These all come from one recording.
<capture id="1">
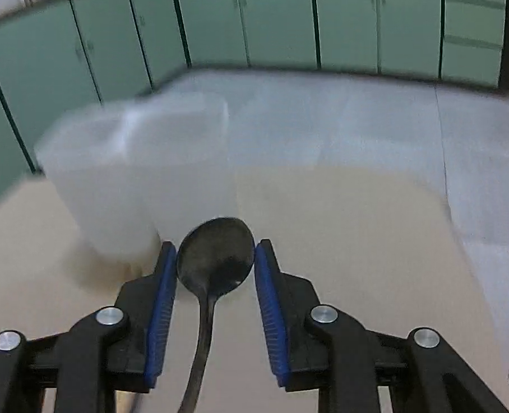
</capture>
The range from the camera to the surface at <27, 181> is 0.43 meters.
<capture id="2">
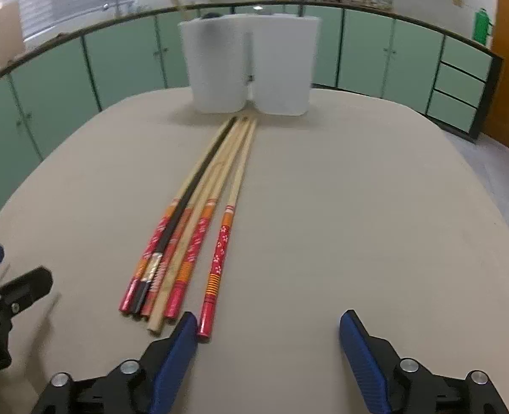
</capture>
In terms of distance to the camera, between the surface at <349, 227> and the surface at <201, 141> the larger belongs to the surface at <201, 141>.
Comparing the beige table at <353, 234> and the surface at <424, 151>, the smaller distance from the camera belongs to the beige table at <353, 234>.
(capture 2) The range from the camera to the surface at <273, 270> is 0.14 meters.
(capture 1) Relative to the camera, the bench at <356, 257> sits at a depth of 0.28 meters.
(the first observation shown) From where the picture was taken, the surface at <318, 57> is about 1.86 meters away.
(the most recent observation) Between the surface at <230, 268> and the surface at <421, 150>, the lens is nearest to the surface at <230, 268>.
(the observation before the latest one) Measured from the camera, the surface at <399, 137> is 1.32 meters away.
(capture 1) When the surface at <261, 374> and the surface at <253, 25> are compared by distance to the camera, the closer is the surface at <261, 374>.
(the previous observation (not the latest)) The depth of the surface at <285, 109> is 1.61 meters.
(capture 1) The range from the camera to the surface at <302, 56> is 1.89 meters.
